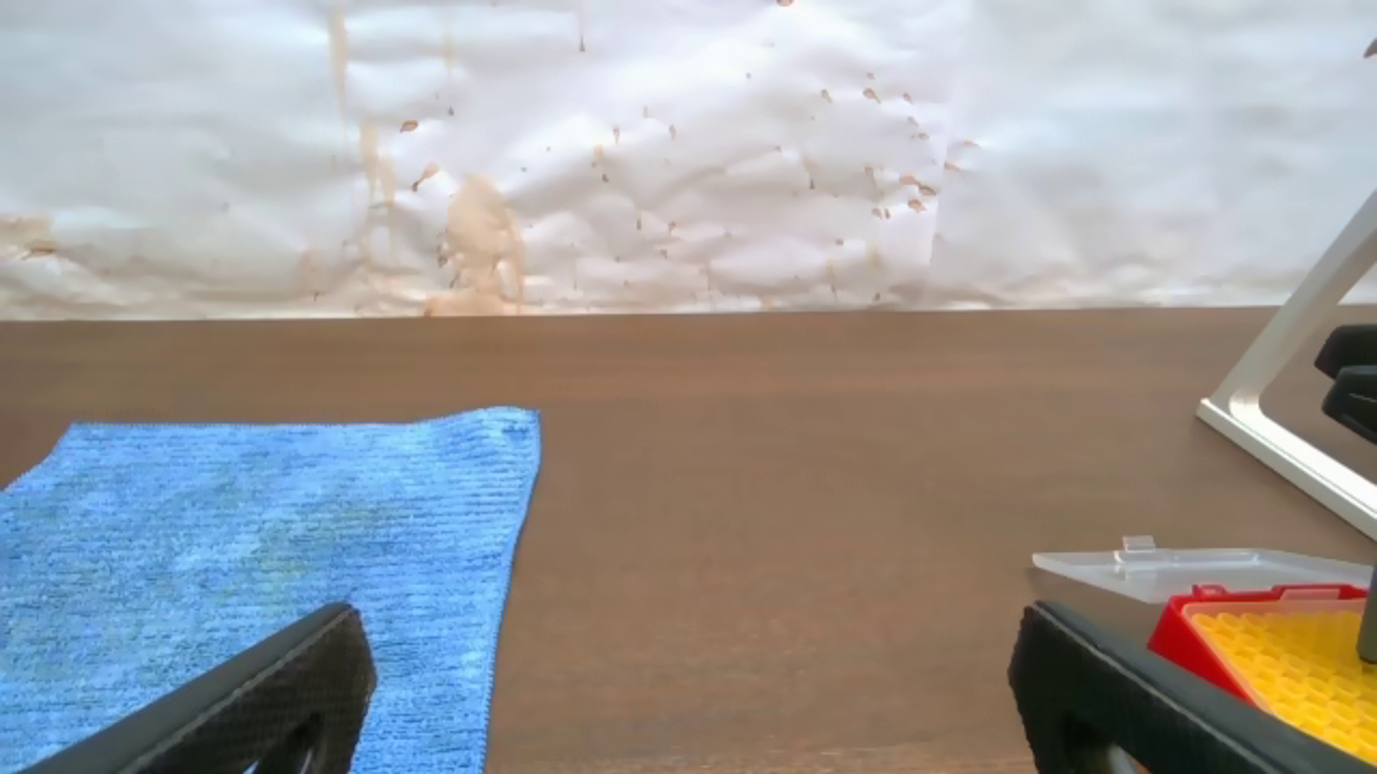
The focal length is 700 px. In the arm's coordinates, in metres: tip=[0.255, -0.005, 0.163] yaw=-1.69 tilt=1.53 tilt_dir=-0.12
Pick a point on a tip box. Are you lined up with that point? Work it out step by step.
Tip box: pixel (1281, 658)
Where the gripper would land if lowered straight down: below the image
Offset right in the image: about 0.204 m
Offset up in the image: about 0.108 m
Image right, in the arm's axes = (cos(yaw), sin(yaw)) = (cos(-1.69), sin(-1.69)) = (-0.119, -0.993)
Image up, in the arm's axes = (-sin(yaw), cos(yaw)) = (0.993, -0.119)
Move = offset right * image right + offset up * image up = 0.204 * (-0.119, -0.993) + 0.108 * (0.993, -0.119) = (0.083, -0.215) m
Goal = tip + move = (0.255, -0.005) + (0.083, -0.215) = (0.338, -0.220) m
Distance to move = sqrt(0.083^2 + (-0.215)^2) = 0.230 m
Lined up (within 0.02 m)? 0.230 >= 0.02, so no
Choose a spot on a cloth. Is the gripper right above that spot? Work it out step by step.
Cloth: pixel (237, 570)
Where the gripper would land if lowered straight down: below the image
Offset right in the image: about -0.220 m
Offset up in the image: about 0.172 m
Image right, in the arm's axes = (cos(yaw), sin(yaw)) = (cos(-1.69), sin(-1.69)) = (-0.119, -0.993)
Image up, in the arm's axes = (-sin(yaw), cos(yaw)) = (0.993, -0.119)
Move = offset right * image right + offset up * image up = -0.220 * (-0.119, -0.993) + 0.172 * (0.993, -0.119) = (0.197, 0.198) m
Goal = tip + move = (0.255, -0.005) + (0.197, 0.198) = (0.452, 0.193) m
Distance to move = sqrt(0.197^2 + 0.198^2) = 0.279 m
Lined up (within 0.02 m)? 0.279 >= 0.02, so no
